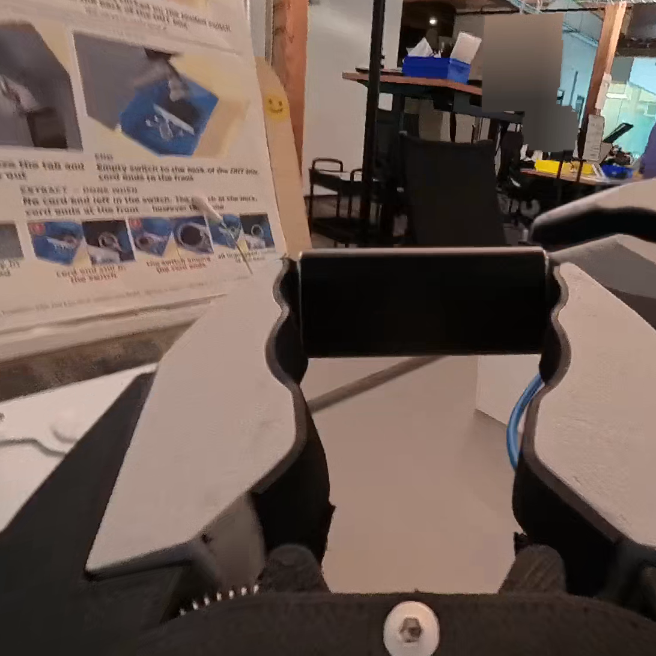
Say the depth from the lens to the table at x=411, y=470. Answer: approx. 17 inches
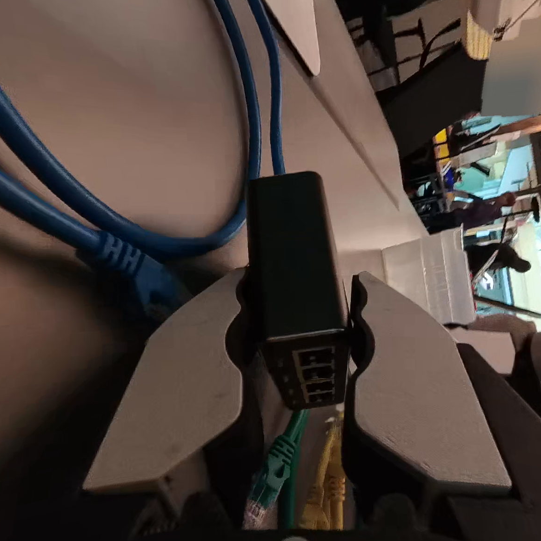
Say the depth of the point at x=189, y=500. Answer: approx. 2 inches
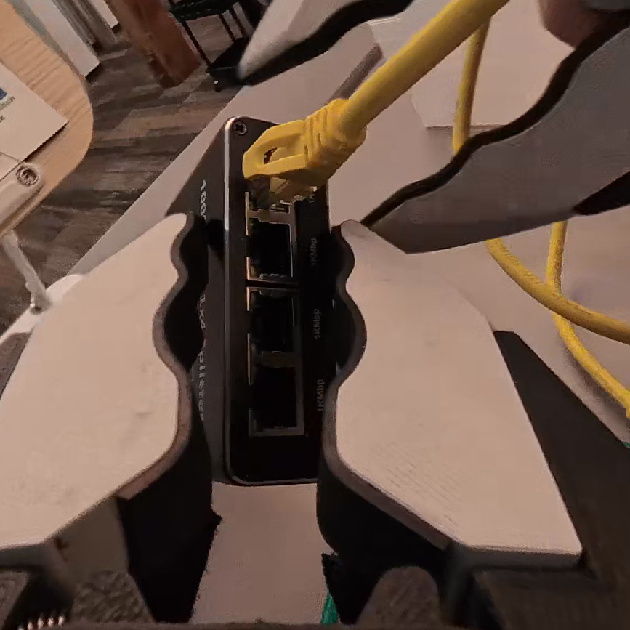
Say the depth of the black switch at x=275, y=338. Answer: approx. 5 inches
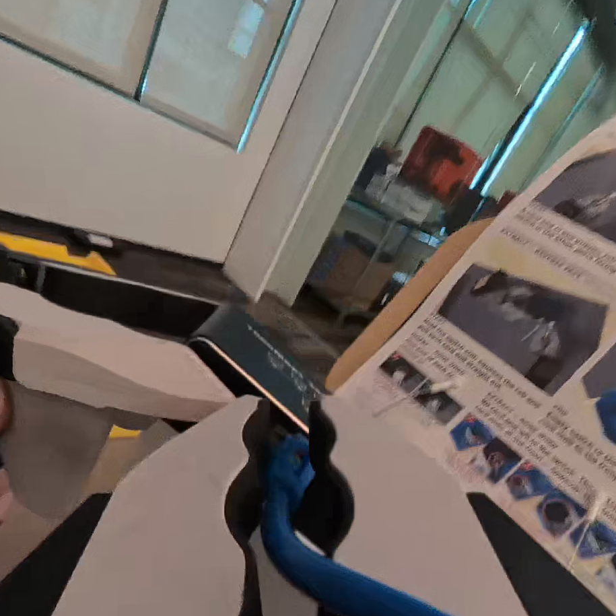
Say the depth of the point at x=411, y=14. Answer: approx. 142 inches
